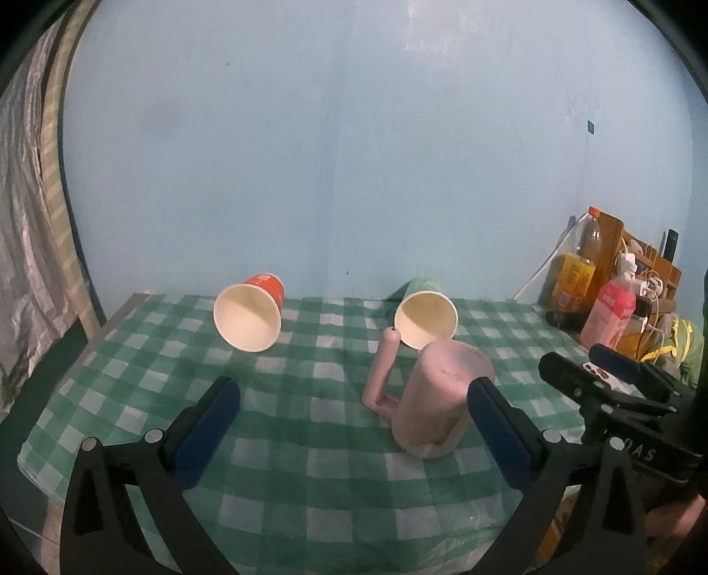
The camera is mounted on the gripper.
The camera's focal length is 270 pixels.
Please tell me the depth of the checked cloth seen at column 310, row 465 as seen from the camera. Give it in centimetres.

around 20.1 centimetres

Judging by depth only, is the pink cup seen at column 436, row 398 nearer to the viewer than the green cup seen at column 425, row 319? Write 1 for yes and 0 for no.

1

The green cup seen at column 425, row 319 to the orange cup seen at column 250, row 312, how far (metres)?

around 0.243 metres

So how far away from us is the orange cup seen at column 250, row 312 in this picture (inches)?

around 13.4 inches

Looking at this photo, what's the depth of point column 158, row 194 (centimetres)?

around 33.2 centimetres

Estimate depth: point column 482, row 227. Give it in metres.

around 0.444 metres

